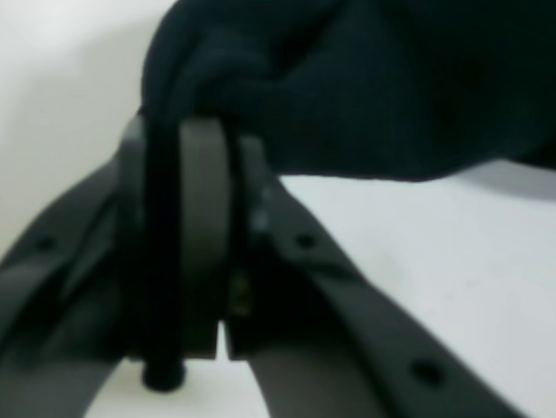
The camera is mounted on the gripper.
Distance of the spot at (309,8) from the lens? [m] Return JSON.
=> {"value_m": 0.148}
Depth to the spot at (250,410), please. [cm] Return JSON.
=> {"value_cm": 17.6}
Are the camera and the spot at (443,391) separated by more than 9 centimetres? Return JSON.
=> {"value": false}
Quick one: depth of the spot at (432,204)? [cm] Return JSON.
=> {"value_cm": 17.4}
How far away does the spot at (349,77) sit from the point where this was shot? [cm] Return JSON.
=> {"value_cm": 14.3}
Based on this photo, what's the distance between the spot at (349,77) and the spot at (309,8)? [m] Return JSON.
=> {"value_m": 0.022}
